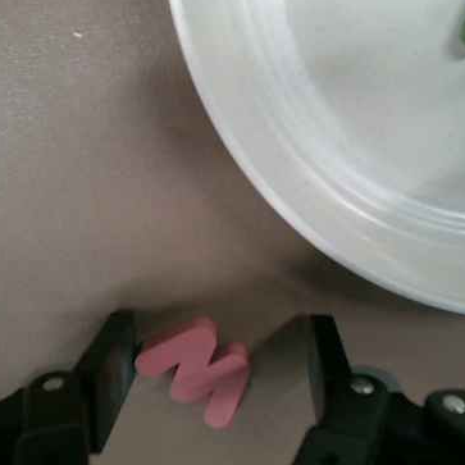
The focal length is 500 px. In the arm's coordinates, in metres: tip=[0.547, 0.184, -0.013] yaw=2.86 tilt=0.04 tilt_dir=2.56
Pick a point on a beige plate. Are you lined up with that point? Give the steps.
Beige plate: at (267, 146)
Going straight down, the gripper lands at: (224, 340)
Gap right in the picture ~ 0.013 m
Gap up in the picture ~ 0.067 m
Picture right, in the arm's axes = (cos(yaw), sin(yaw)) = (cos(2.86), sin(2.86)) = (-0.961, 0.278)
Picture up, in the arm's axes = (-sin(yaw), cos(yaw)) = (-0.278, -0.961)
Move = gap right * picture right + gap up * picture up = 0.013 * (-0.961, 0.278) + 0.067 * (-0.278, -0.961) = (-0.031, -0.061) m
Target = tip + move = (0.547, 0.184) + (-0.031, -0.061) = (0.516, 0.123) m
Length of the move = sqrt((-0.031)**2 + (-0.061)**2) = 0.068 m
Lined up (within 0.02 m)? 0.068 >= 0.02, so no
